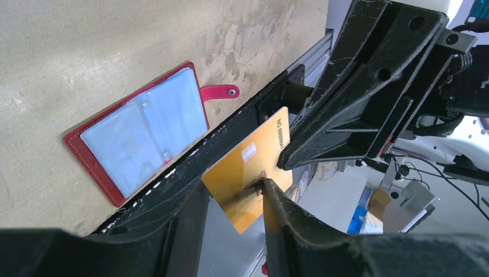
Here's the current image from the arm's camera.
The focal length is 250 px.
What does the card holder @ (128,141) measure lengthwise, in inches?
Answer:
About 6.1 inches
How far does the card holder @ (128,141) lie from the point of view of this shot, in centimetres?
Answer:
About 25.3 centimetres
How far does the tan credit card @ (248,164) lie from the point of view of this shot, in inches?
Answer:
About 5.1 inches
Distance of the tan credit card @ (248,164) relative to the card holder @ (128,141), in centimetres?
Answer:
About 17.5 centimetres
